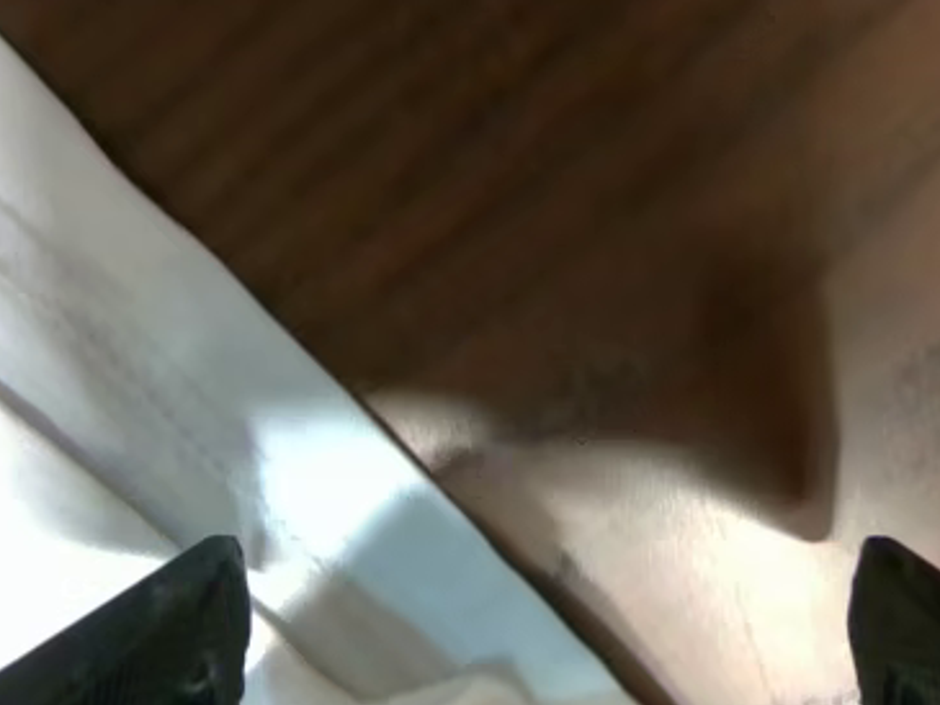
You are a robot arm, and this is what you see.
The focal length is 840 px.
(1) In the left-right direction, how far is the white garment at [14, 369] from the fingers? Use a full sentence.
Solution: The lateral offset of the white garment from the gripper fingertips is 6.0 centimeters left.
(2) Up or down from the gripper's aim in the wrist cam: how far to the white garment? Use a full sentence.
Solution: In end-effector coordinates, the vertical delta from the gripper's pointing axis to the white garment is 2.5 centimeters up.
